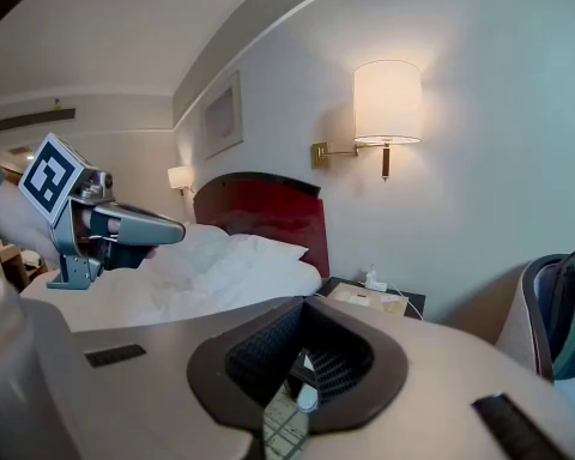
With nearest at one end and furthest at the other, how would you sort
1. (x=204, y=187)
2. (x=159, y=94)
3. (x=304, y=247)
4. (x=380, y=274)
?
(x=380, y=274) < (x=304, y=247) < (x=204, y=187) < (x=159, y=94)

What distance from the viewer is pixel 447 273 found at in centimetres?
62.5

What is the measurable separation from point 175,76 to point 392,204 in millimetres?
3239

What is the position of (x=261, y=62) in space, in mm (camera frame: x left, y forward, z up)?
(207, 945, 1149)

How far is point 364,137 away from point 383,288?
69.5 cm

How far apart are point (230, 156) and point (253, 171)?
1.181 ft

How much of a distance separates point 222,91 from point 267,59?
637 mm

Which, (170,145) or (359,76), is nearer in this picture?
(359,76)

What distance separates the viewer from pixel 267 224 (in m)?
1.300

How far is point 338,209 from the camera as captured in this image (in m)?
0.910

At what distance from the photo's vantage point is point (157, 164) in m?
2.401

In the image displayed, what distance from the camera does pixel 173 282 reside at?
0.888 m

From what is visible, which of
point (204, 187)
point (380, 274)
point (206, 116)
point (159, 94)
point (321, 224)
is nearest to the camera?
point (380, 274)

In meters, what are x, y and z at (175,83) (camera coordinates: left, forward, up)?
(1.823, 2.052, 2.205)

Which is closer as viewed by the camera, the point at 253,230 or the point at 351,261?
the point at 351,261

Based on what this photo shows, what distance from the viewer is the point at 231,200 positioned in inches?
61.92

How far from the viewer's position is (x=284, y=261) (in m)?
1.009

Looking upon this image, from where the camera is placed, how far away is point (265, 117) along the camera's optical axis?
1.066 m

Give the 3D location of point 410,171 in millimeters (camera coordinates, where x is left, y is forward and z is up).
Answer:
(-506, 622, 229)

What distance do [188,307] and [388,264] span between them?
900 mm

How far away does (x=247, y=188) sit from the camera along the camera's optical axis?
1.368 m

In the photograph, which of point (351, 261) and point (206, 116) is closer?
point (351, 261)

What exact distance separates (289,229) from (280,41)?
4.117ft
